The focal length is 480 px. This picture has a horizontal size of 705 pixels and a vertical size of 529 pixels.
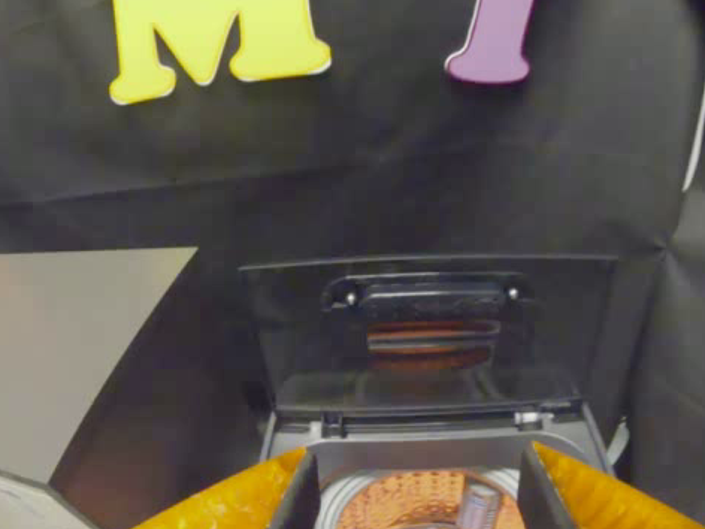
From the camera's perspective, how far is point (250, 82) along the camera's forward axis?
674 mm

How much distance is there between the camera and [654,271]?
740 millimetres

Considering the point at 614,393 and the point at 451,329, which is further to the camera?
the point at 614,393

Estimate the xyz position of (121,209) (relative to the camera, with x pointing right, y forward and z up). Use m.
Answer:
(-0.410, 0.774, 0.108)

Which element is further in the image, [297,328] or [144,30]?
[144,30]

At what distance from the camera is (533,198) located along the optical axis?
75.1 cm

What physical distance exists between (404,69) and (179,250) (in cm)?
44.8

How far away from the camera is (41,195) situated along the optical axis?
749mm

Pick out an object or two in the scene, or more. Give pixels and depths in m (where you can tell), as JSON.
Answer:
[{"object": "dark handle", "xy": [427, 292], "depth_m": 0.422}, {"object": "grey box", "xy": [20, 374]}]

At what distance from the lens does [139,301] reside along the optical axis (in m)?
0.380

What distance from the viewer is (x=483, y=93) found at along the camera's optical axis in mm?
676

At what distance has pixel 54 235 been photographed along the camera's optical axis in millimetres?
790

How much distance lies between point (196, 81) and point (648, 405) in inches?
41.09

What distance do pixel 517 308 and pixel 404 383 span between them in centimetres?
14.6

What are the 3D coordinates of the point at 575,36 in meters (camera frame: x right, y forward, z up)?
(0.326, 0.601, 0.407)

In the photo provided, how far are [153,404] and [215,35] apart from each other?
59.2cm

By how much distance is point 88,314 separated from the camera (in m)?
0.359

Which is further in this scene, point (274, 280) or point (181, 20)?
point (181, 20)
